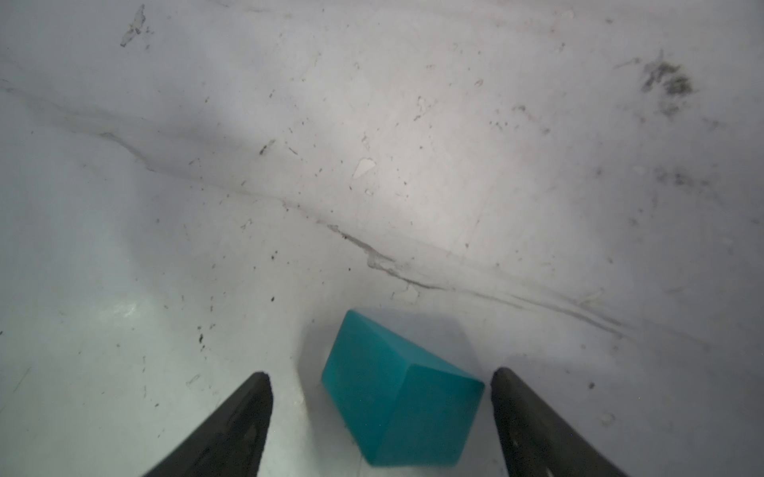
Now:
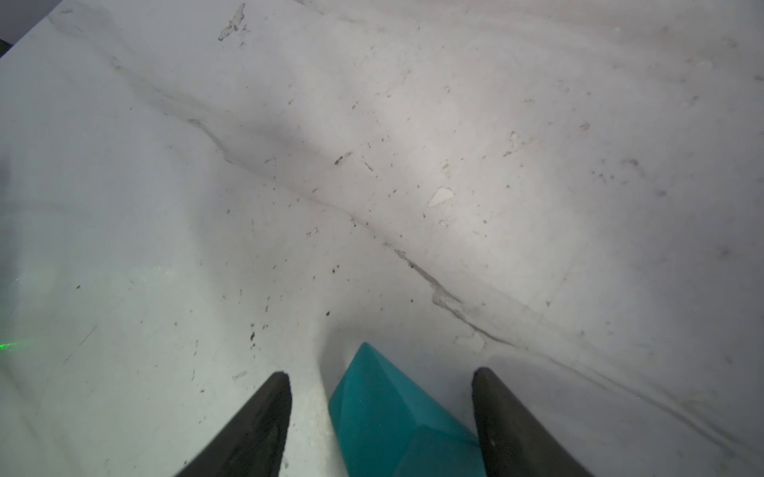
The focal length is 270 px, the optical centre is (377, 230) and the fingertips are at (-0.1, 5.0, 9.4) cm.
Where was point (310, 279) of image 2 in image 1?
[251, 270]
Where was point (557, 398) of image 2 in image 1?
[483, 325]
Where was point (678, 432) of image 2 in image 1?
[579, 329]
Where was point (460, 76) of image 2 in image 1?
[367, 51]
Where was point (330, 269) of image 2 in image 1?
[269, 256]
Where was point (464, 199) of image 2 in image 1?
[384, 166]
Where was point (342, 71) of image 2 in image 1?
[254, 61]
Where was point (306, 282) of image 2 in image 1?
[247, 273]
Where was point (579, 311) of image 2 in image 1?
[493, 246]
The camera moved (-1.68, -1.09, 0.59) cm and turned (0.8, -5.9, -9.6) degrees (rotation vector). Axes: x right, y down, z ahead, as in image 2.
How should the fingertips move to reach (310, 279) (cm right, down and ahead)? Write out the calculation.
In image 1: (251, 270)
Lens distortion: small
Without the rotation = (251, 270) rotated by (-0.8, 5.9, 9.6) degrees = (278, 254)
Disparity in x = 278 - 310 = -32 px
Pixels from centre = 278 - 377 = -99 px
Depth = (focal length * move right - pixels from centre * move ahead) / disparity = (270 * (-1.68) - (-99) * 0.59) / (-32) = (-453.6 - (-58.41)) / (-32) = -395.19 / (-32) = 12.3 cm
Right of the camera: about -3.1 cm
Down from the camera: about 2.1 cm
Offset = (right, down, depth) - fingertips = (-3.1, 2.1, 12.3) - (-0.1, 5.0, 9.4) = (-3.0, -2.9, 2.9) cm
Would closing now pinch that exact spot? no
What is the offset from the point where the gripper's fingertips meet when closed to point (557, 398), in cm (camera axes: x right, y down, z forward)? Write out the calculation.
In image 1: (483, 325)
Lens distortion: small
Without the rotation = (483, 325) rotated by (-0.8, 5.9, 9.6) degrees = (498, 353)
Disparity in x = 498 - 557 = -59 px
Pixels from centre = 498 - 377 = 121 px
Depth = (focal length * move right - pixels from centre * move ahead) / disparity = (270 * (-1.68) - 121 * 0.59) / (-59) = (-453.6 - 71.39) / (-59) = -524.99 / (-59) = 8.9 cm
Right of the camera: about 6.0 cm
Down from the camera: about 5.2 cm
Offset = (right, down, depth) - fingertips = (6.0, 5.2, 8.9) - (-0.1, 5.0, 9.4) = (6.1, 0.2, -0.5) cm
Would closing now pinch that exact spot? no
